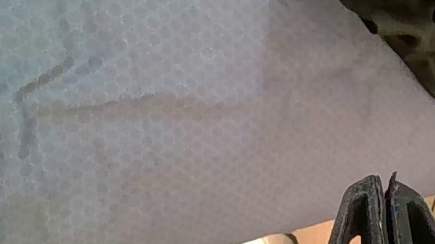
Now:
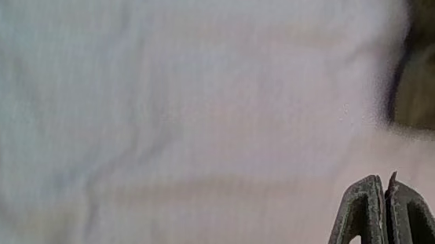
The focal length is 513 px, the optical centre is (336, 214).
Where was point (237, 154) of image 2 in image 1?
[184, 68]
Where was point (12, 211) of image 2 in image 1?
out of view
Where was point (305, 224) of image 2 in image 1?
[261, 149]
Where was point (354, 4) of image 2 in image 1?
out of view
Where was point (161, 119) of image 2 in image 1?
[97, 25]
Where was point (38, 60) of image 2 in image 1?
out of view
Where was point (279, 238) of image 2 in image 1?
[236, 164]
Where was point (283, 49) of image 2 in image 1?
out of view
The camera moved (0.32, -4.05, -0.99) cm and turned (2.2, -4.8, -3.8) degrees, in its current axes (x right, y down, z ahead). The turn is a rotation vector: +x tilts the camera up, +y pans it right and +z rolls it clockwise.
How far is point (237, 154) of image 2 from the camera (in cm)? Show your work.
In image 1: (184, 68)
Lens distortion: small
Corrected for the turn = (184, 68) rotated by (-2.2, 4.8, 3.8) degrees = (240, 84)
Parallax in y = 84 - 154 = -70 px
Pixels from centre = 84 - 214 = -130 px
Depth = (focal length * move down - pixels from centre * move ahead) / parallax = (513 * (-4.05) - (-130) * (-0.99)) / (-70) = (-2077.65 - 128.7) / (-70) = -2206.35 / (-70) = 31.5 cm
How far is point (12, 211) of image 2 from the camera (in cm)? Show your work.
In image 1: out of view, so can't triangulate
Depth by eye ≈ 24.8 cm
